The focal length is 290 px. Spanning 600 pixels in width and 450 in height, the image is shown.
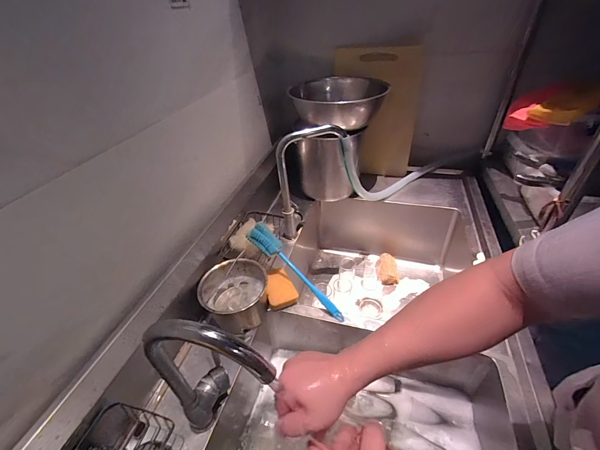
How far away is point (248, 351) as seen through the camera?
1.040 feet

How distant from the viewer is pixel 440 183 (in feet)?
3.836

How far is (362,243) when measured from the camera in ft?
4.145

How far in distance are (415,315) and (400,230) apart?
0.860 m

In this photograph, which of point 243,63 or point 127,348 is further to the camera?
point 243,63

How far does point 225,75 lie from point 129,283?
0.657 meters

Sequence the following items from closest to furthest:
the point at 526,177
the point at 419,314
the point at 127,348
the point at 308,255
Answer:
1. the point at 419,314
2. the point at 127,348
3. the point at 526,177
4. the point at 308,255

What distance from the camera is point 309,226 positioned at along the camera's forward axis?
1.226m

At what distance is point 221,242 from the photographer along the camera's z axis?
0.750 m

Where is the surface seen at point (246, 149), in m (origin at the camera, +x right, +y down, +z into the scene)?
(-0.186, -0.262, 0.996)

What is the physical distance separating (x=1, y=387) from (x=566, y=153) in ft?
4.391

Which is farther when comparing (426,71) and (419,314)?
(426,71)

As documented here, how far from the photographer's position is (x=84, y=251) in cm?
50.2

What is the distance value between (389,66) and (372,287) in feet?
2.882

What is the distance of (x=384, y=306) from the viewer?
1.069 metres

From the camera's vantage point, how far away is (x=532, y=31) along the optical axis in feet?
2.836

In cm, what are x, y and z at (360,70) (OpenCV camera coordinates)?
(24.9, -63.1, 117.5)

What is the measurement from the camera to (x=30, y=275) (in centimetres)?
41.8

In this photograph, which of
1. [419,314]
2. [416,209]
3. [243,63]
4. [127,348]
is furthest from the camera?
[416,209]

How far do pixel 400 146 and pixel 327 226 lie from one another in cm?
52.6

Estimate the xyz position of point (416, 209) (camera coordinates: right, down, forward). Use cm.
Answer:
(43.4, -5.9, 106.8)

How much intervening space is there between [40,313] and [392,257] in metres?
1.077

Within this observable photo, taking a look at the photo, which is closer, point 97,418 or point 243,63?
point 97,418
